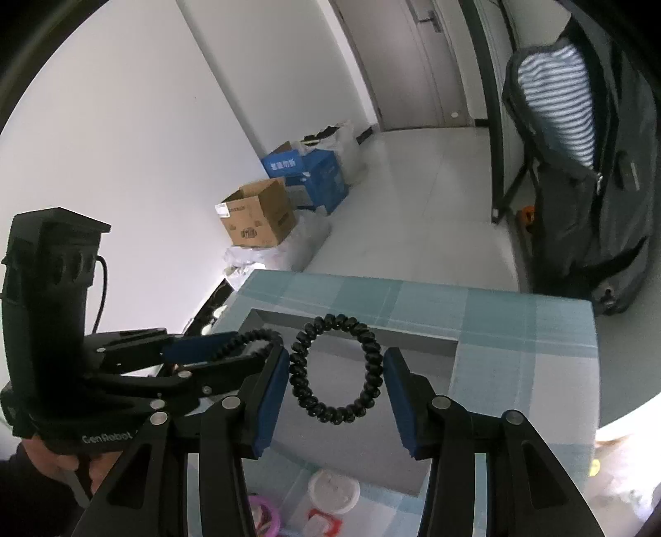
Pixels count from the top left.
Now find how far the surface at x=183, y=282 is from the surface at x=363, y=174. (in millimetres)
1165 millimetres
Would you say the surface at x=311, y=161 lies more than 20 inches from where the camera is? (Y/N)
Y
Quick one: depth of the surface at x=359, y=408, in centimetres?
10.9 centimetres
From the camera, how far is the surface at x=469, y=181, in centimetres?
107.6 centimetres
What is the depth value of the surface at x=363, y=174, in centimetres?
144.2 centimetres
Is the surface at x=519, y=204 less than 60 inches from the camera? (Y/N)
Y
